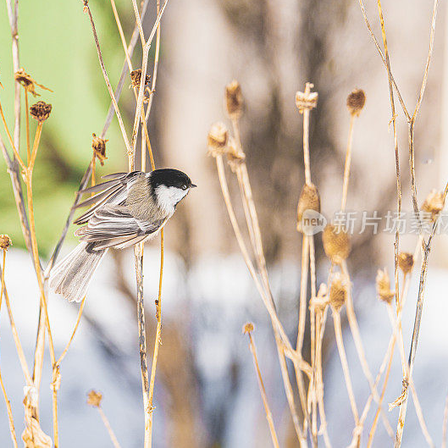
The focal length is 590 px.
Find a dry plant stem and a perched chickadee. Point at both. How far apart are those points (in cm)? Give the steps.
Dry plant stem: pixel (157, 332), depth ≈ 40.6 cm
Perched chickadee: pixel (118, 223), depth ≈ 38.0 cm
Difference in the image plane ≈ 7.9 cm
Depth difference = 40.6 - 38.0 = 2.6 cm
Total distance = √(difference in the image plane² + depth difference²) = √(7.9² + 2.6²) = 8.3 cm
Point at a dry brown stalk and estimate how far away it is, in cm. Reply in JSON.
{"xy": [301, 325], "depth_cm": 46.6}
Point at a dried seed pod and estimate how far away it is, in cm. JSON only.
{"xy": [307, 202], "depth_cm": 41.4}
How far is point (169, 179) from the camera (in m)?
0.396
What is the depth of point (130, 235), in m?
0.380
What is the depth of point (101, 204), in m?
0.399
